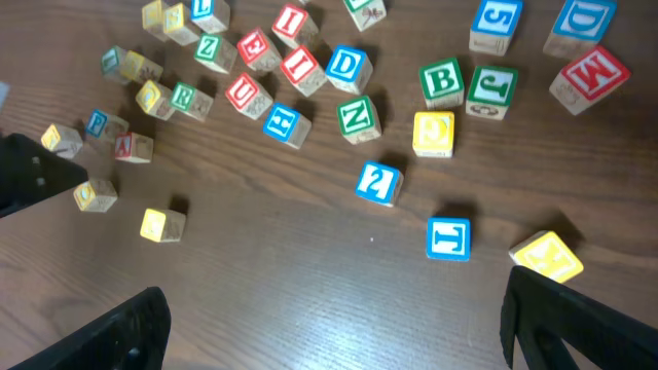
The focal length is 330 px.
- Set the gripper width for the blue-faced cube @ (448, 230): how wide is it? No need to be exact. Reply in plain English.
- The estimated width of the blue-faced cube @ (448, 230) is 3 cm.
- Set the gripper width for the blue-edged cube @ (286, 126): how wide is it? No need to be exact. Reply in plain English.
- For the blue-edged cube @ (286, 126), the width is 4 cm.
- For the blue-edged cube @ (286, 126) and the blue-faced cube @ (448, 230), which is farther from the camera? Reply in plain English.
- Between the blue-edged cube @ (286, 126) and the blue-faced cube @ (448, 230), the one lying at greater depth is the blue-edged cube.
